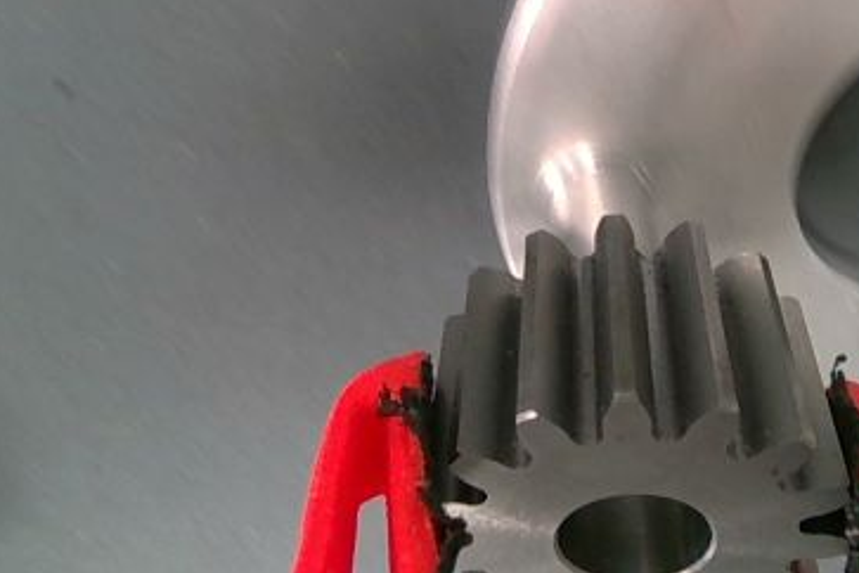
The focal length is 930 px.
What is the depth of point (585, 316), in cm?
8.8
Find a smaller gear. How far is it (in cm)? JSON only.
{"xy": [640, 451], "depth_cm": 8.0}
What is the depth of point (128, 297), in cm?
15.3
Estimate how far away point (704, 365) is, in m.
0.080
